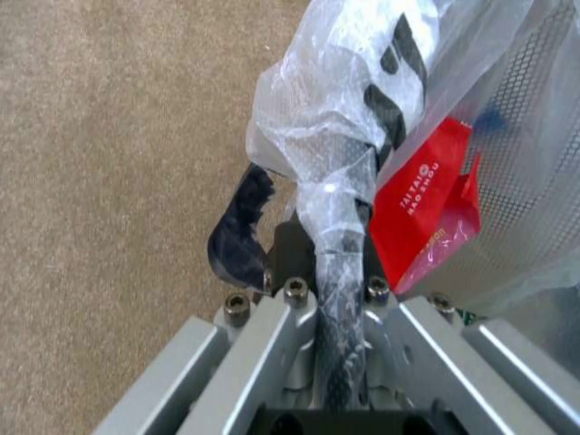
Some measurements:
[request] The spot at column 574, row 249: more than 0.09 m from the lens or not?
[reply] Yes
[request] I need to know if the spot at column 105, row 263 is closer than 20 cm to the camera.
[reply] No
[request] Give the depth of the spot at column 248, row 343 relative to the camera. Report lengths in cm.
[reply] About 7.7 cm
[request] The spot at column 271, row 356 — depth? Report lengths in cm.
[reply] About 7.7 cm
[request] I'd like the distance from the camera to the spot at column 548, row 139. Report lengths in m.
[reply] About 0.173 m
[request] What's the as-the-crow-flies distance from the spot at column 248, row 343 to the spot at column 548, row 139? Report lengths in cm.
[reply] About 20.0 cm
